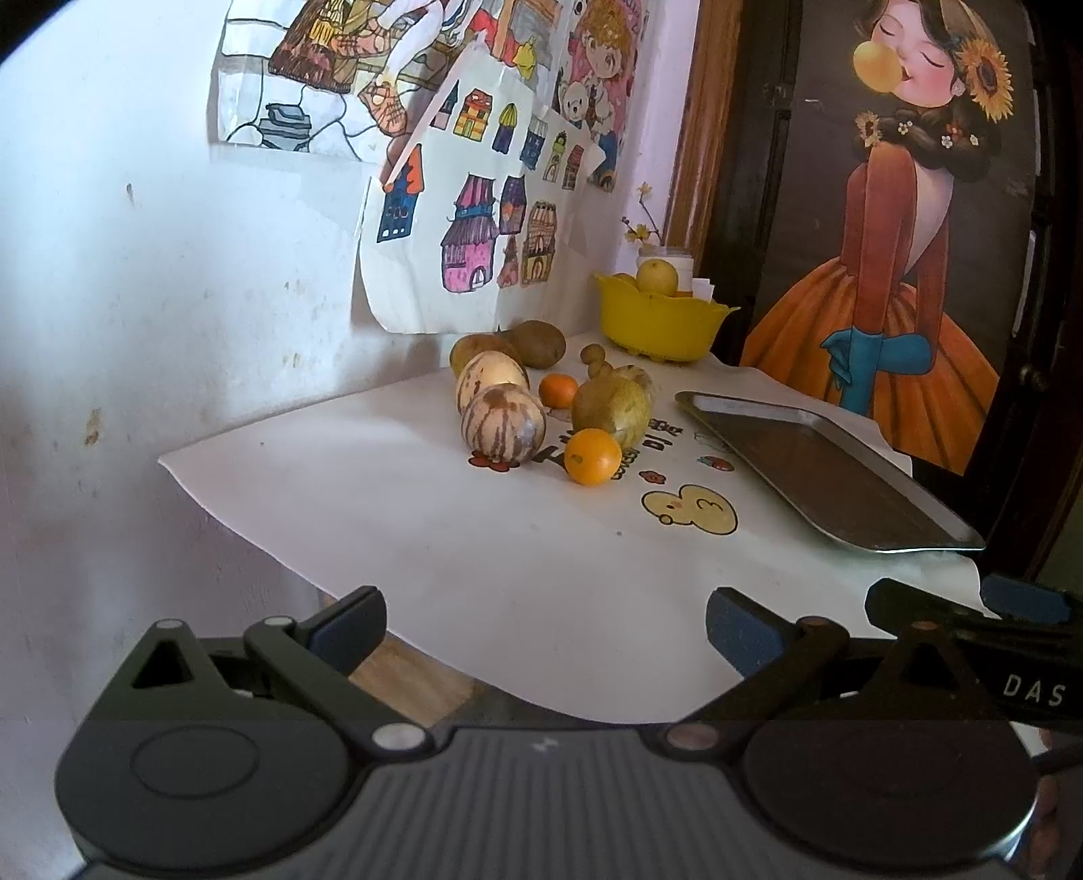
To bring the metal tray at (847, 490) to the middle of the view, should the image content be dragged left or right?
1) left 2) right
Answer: 1
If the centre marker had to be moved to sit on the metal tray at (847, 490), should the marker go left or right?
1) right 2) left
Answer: 1
